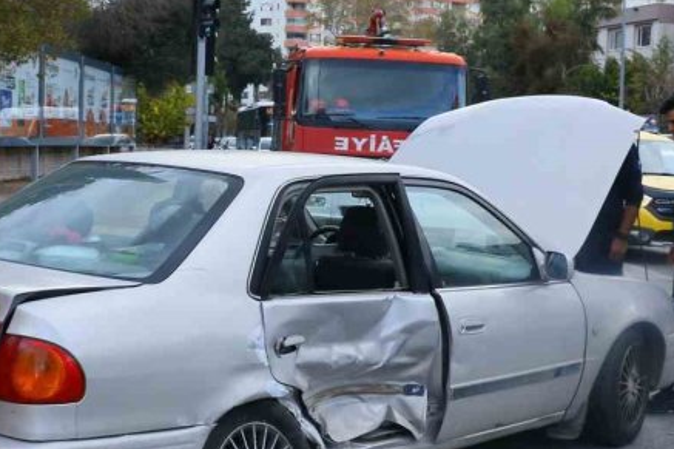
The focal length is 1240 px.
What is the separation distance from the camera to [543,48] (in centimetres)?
6975

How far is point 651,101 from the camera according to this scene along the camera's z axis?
194ft

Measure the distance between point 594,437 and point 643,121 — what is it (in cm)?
208

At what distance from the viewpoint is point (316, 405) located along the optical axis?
4912 mm

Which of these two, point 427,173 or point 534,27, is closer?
point 427,173

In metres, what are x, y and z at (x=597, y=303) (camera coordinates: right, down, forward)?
(1.32, 0.40, 6.37)

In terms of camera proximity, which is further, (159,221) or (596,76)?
(596,76)

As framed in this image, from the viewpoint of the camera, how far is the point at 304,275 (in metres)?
5.01

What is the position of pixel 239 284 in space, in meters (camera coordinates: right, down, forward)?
(-0.36, 0.22, 4.60)

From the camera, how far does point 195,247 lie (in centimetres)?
459

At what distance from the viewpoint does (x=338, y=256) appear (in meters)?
5.37

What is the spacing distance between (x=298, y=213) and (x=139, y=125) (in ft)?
175

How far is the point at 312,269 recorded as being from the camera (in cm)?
508

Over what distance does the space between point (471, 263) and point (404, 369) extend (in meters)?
0.81

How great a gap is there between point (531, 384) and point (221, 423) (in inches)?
76.9

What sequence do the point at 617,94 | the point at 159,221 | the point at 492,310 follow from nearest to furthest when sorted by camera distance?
1. the point at 159,221
2. the point at 492,310
3. the point at 617,94

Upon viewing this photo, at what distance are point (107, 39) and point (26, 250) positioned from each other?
48121 mm

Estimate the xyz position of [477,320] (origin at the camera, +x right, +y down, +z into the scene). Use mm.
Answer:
(623, 426, 5565)

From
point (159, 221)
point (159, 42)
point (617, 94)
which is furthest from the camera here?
point (617, 94)

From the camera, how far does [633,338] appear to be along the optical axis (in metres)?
6.60

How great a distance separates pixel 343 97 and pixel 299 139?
0.79 meters

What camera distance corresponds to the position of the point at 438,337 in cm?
538

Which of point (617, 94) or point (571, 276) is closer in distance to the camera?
point (571, 276)
